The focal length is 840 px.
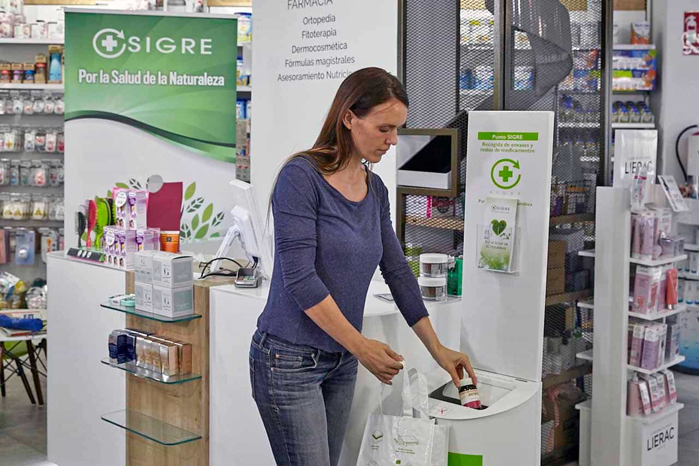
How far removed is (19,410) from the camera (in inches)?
209

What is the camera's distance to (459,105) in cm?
366

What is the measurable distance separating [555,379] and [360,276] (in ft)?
7.42

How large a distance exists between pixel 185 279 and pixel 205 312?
15 cm

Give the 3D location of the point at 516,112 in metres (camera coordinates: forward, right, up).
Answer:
(2.81, 0.56, 0.40)

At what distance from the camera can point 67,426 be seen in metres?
4.08

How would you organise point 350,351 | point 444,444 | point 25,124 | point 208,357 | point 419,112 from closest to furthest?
point 350,351 → point 444,444 → point 208,357 → point 419,112 → point 25,124

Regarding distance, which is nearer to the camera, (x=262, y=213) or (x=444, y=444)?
(x=444, y=444)

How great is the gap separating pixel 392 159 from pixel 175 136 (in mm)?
1785

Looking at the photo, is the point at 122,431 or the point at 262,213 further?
the point at 262,213

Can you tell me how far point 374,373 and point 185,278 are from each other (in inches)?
53.6

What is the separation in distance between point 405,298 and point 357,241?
0.34 m

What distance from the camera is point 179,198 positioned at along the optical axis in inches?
156

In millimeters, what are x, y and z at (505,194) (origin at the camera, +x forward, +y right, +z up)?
(2863, 532, 132)

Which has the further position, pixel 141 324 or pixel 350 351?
pixel 141 324

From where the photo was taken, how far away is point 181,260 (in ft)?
10.4

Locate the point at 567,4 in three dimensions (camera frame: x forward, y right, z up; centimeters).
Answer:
(388, 101, 106)

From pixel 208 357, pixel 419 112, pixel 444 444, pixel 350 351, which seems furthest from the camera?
pixel 419 112

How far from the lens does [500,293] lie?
2898 mm

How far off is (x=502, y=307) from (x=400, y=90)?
1.05m

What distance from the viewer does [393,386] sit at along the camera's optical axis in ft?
9.12

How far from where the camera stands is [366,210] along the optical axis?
88.1 inches

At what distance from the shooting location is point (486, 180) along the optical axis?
2.93 m
